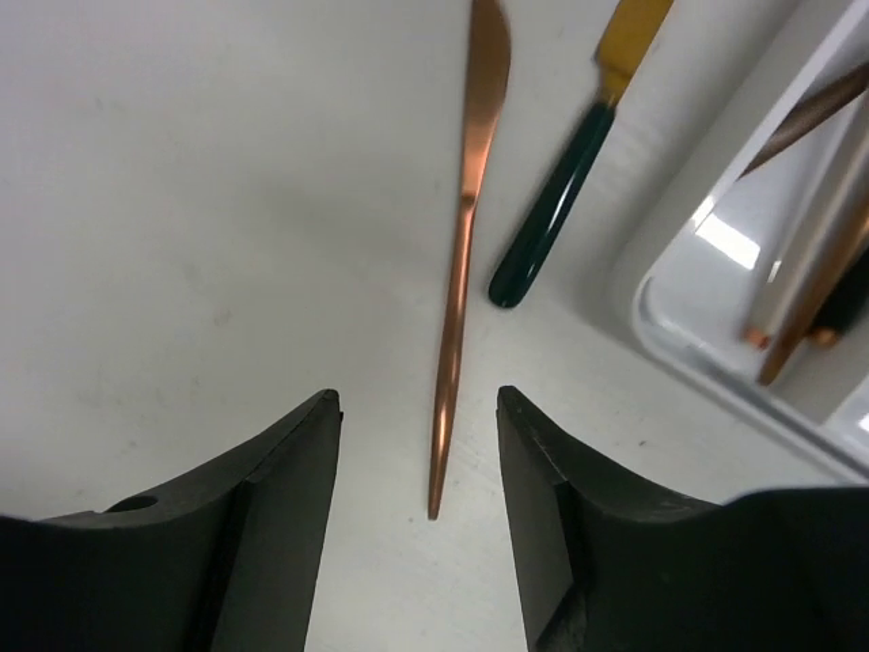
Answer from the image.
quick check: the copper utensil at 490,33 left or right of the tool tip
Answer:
Right.
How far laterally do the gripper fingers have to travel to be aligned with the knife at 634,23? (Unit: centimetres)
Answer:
Right 7.4 cm.
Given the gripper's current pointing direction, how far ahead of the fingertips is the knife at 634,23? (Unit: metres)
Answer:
Approx. 0.117 m.
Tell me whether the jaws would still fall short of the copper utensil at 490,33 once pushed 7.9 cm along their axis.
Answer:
Yes.
